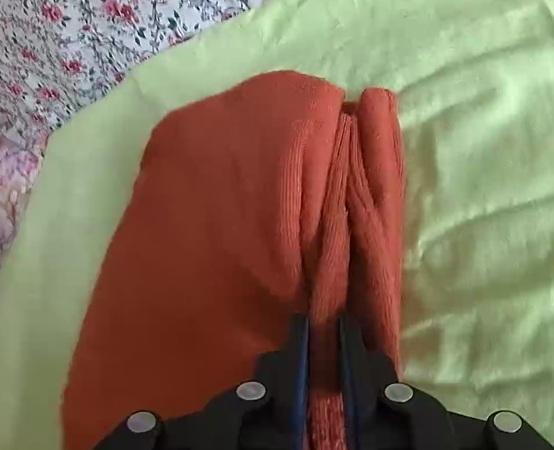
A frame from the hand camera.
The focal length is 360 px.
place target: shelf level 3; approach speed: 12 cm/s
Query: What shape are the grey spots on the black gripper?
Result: Round, like small discs
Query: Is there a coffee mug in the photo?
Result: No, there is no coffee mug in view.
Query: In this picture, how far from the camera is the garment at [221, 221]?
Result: 15.6 cm
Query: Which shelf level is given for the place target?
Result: Level 3
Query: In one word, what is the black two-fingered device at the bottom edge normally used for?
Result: Gripping
